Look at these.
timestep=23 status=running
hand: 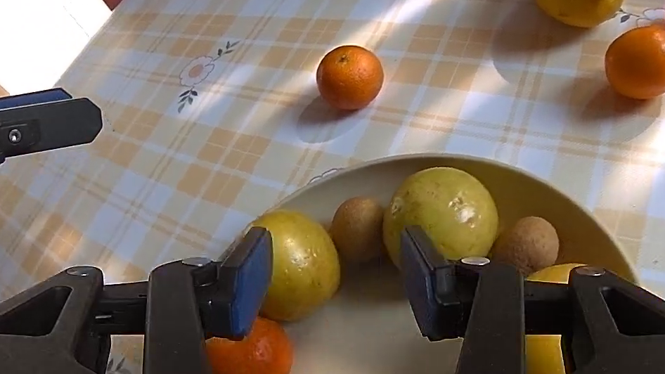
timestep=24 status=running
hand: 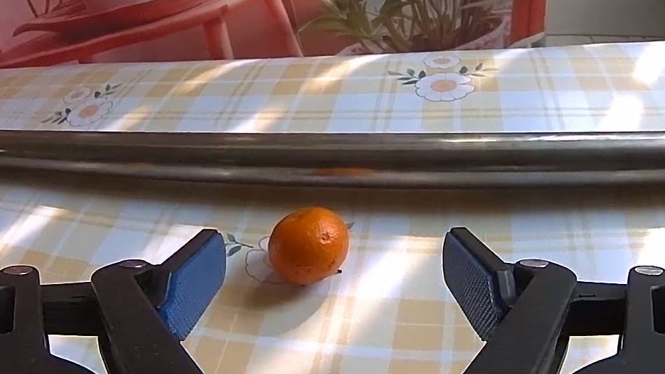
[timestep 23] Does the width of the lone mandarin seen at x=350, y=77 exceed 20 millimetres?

yes

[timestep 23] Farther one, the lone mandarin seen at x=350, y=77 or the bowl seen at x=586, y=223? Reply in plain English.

Of the lone mandarin seen at x=350, y=77 and the bowl seen at x=586, y=223, the one sitting further away is the lone mandarin.

